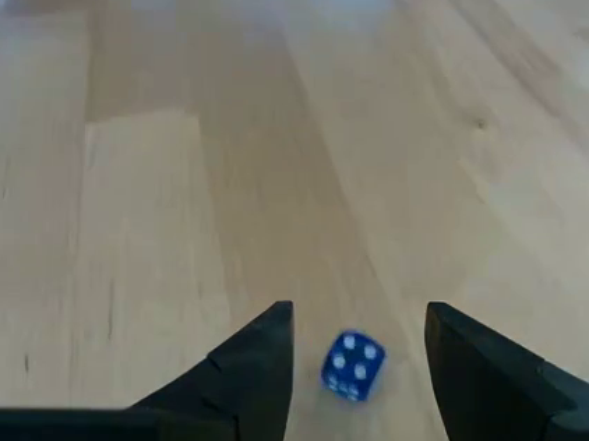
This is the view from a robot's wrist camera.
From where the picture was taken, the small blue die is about 4.8 inches away.
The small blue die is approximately 0.6 inches in width.
